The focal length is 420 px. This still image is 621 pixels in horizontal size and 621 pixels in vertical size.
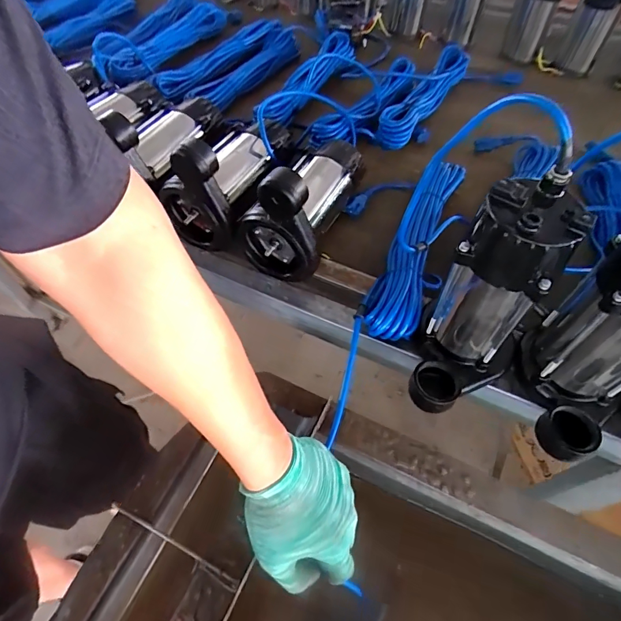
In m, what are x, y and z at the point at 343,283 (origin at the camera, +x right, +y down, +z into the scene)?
(0.048, -0.040, 0.610)

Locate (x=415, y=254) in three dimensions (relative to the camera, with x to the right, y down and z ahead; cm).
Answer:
(13.9, -7.4, 55.4)

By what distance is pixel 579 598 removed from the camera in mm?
536

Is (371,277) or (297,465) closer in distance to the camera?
(297,465)

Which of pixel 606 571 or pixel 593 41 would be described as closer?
pixel 606 571

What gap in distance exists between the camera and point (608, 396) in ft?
1.540

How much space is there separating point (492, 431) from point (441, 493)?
0.918m

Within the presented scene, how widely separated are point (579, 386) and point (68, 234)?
0.519 m

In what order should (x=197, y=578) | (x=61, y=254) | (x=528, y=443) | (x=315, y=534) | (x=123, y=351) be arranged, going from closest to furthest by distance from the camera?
1. (x=61, y=254)
2. (x=123, y=351)
3. (x=315, y=534)
4. (x=197, y=578)
5. (x=528, y=443)

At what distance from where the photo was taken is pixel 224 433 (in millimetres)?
331

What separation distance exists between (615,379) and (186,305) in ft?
1.501

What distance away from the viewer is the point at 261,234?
0.593 m

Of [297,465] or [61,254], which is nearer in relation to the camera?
[61,254]

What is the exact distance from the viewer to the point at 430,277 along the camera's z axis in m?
0.599

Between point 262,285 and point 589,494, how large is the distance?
0.557 m

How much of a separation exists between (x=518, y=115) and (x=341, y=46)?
424 mm

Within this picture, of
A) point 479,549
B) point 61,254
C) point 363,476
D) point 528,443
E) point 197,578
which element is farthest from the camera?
point 528,443

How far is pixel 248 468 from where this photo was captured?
0.350 m

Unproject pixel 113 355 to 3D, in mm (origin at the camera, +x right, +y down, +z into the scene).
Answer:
(-138, 31, 294)

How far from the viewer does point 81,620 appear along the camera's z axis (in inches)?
15.08

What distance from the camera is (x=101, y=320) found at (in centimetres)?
27.2

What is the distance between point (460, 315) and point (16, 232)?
1.396 feet

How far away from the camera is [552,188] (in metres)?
0.369
